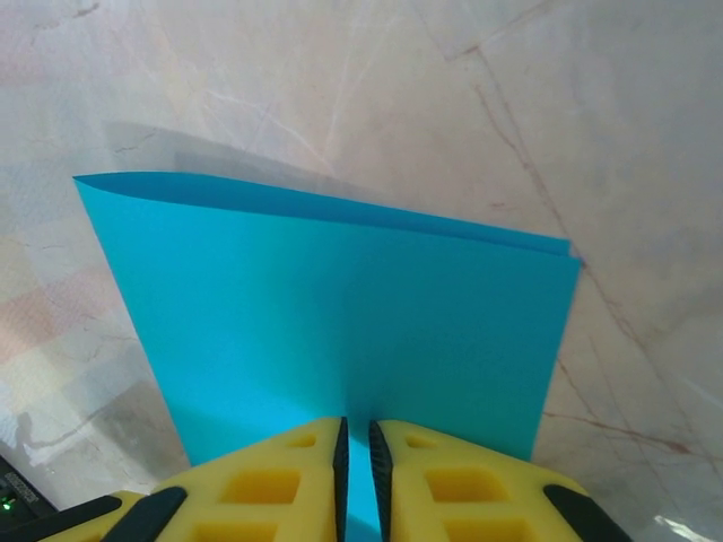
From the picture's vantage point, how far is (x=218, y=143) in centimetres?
8.3

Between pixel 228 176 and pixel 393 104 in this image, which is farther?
pixel 228 176

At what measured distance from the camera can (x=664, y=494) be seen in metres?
0.063

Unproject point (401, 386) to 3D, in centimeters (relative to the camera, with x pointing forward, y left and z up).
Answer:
(8.0, -0.8, -2.1)

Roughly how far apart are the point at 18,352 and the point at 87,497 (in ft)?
0.359

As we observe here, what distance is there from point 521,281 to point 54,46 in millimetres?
111

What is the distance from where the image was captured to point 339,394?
0.294ft

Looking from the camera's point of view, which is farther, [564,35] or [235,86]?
[235,86]

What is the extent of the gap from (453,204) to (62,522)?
0.152 m

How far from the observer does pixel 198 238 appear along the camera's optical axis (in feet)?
0.297

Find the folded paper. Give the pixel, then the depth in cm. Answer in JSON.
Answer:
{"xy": [339, 305], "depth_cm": 7.9}

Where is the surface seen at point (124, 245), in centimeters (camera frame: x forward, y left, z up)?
(10.6, 5.5, 0.6)

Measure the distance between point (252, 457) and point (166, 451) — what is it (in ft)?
0.369

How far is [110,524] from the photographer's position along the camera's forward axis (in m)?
0.135

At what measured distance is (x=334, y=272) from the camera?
0.076 meters

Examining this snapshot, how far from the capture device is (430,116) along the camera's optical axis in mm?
59

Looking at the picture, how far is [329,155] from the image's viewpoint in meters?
0.070

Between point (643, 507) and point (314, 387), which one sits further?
point (314, 387)
